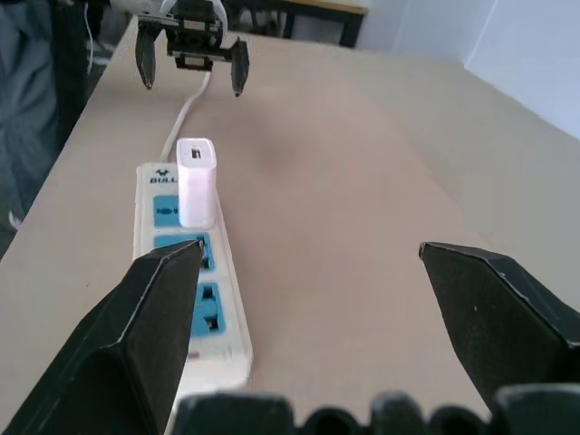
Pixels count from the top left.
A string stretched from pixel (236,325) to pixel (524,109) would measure 80.4 cm.
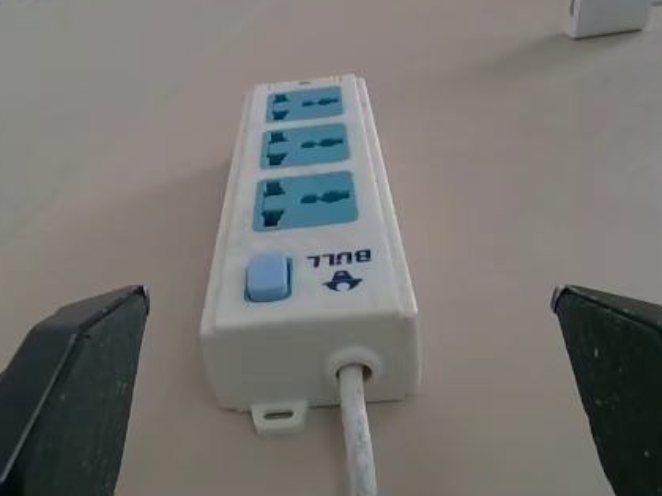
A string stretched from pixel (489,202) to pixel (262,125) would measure 9.7 cm.
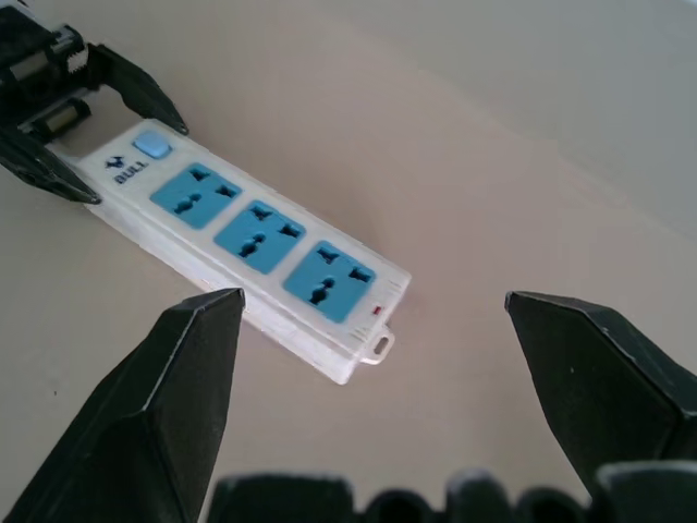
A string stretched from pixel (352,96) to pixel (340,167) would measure 9.0 cm.
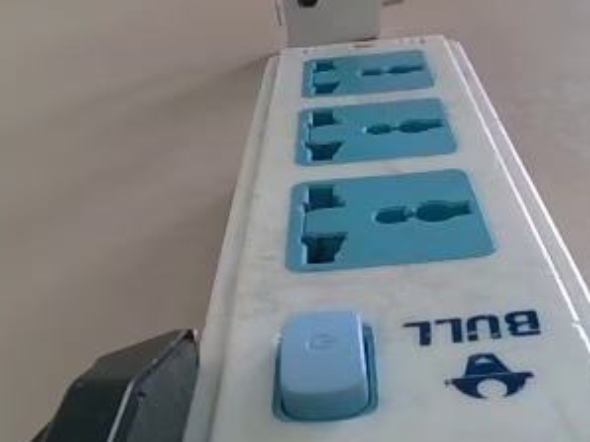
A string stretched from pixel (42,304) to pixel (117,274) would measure 1.9 cm.
